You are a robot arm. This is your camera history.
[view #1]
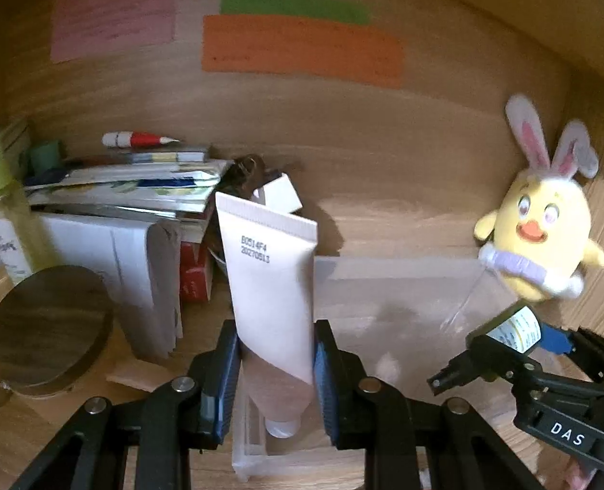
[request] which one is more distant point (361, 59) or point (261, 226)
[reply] Point (361, 59)
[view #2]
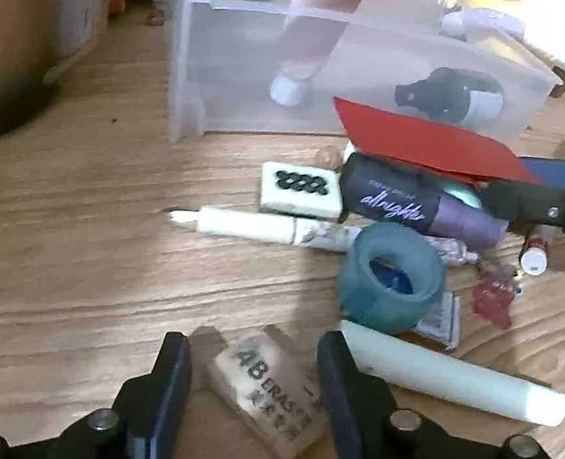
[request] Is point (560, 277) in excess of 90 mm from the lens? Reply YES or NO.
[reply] YES
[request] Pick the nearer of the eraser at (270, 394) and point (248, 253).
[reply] The eraser at (270, 394)
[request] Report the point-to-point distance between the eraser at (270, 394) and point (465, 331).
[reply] 93 mm
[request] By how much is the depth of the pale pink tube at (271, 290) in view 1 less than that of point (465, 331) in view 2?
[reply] 68 mm
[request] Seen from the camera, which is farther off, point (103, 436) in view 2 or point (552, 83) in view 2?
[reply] Point (552, 83) in view 2
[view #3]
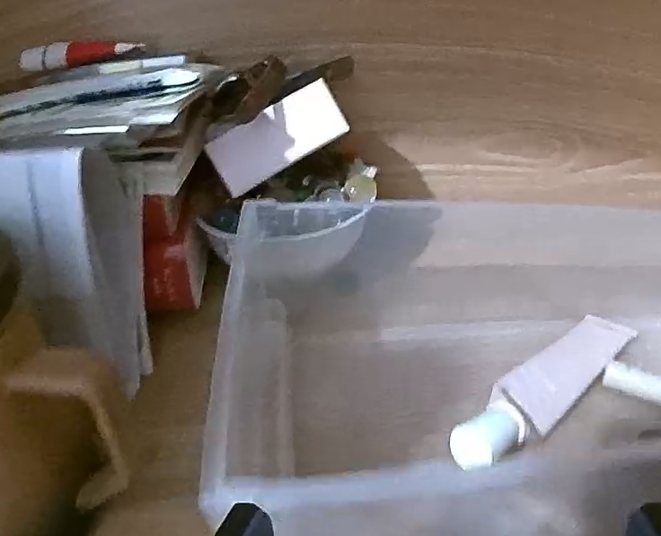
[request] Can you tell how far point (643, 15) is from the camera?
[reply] 324 mm
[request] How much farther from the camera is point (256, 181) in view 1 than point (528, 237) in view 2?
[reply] 46 mm
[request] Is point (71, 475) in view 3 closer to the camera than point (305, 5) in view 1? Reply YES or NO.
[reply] YES
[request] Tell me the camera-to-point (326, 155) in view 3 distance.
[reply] 345 mm
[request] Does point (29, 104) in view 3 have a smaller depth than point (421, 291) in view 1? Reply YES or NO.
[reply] YES
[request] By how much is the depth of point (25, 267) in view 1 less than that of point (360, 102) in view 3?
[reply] 228 mm
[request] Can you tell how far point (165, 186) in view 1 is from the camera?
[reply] 193 mm
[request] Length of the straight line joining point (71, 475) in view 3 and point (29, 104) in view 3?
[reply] 172 mm
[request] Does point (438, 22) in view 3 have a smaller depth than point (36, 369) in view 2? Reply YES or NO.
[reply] NO
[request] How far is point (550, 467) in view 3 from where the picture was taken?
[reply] 134 mm
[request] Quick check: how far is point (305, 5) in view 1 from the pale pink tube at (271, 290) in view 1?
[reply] 281 mm
